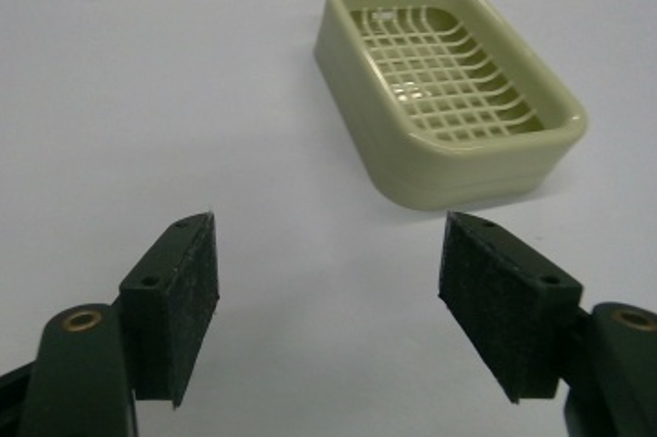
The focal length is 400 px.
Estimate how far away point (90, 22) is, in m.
0.212
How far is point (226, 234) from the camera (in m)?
0.149
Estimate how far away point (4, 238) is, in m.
0.139
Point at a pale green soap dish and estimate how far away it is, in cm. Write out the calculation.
Location: (465, 117)
Edges: (337, 103), (577, 103)
Size in the image = 577 - 337 = 240 px
Real size ≈ 10.0 cm
Distance from the camera = focal length * real size / size in the image = 400 * 10.0 / 240 = 16.7 cm
